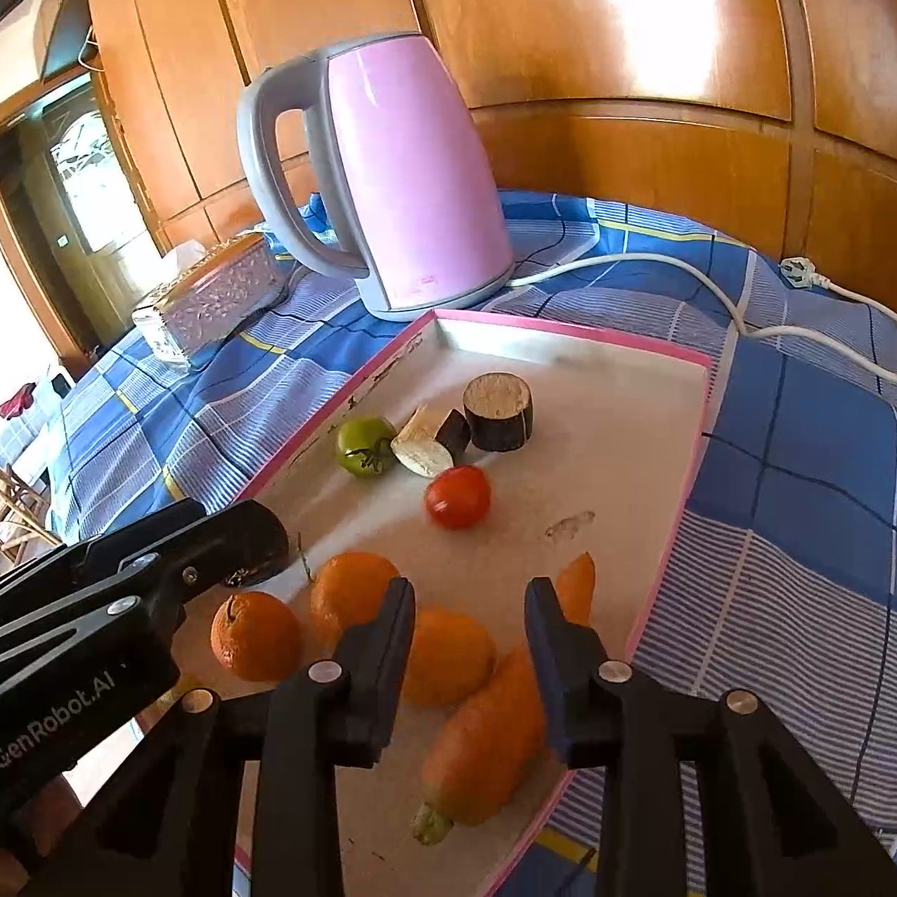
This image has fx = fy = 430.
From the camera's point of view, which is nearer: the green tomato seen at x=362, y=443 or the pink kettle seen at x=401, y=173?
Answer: the green tomato
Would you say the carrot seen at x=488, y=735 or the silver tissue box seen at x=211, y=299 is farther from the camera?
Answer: the silver tissue box
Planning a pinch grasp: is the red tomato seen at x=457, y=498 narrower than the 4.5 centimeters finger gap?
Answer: yes
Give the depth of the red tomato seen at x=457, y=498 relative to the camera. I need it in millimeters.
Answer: 179 millimeters
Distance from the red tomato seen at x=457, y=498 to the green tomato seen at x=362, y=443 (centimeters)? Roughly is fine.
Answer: 6 centimeters
